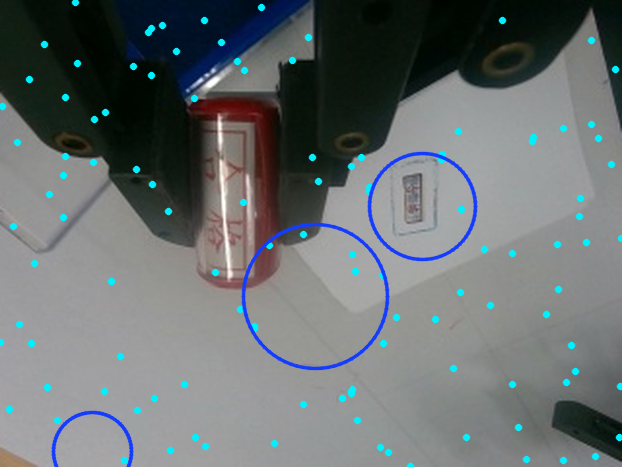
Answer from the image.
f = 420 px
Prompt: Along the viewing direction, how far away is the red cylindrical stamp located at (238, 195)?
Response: 9.1 centimeters.

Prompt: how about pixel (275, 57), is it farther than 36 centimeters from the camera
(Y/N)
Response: N.

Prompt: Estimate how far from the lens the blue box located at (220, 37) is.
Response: 16.8 centimeters.

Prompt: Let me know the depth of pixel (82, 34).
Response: 5.9 centimeters.

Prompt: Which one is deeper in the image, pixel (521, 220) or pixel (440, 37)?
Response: Pixel (521, 220).

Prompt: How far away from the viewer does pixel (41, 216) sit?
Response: 22.3 centimeters.

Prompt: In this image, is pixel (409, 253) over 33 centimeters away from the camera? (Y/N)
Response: N.

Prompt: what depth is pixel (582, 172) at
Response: 23.0 centimeters.

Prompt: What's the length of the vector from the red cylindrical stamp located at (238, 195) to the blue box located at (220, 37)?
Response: 10.6 centimeters.

